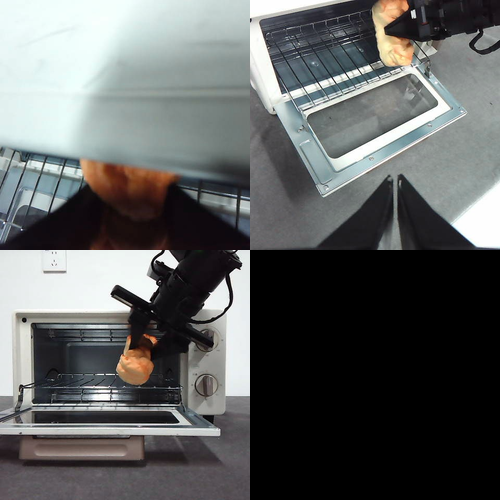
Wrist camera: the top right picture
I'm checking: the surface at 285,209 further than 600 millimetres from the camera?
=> No.
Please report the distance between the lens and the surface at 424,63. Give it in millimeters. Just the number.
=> 483
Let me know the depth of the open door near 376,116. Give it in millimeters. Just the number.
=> 448
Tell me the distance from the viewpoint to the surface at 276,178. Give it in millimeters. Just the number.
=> 367
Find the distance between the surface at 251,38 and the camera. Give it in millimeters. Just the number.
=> 264
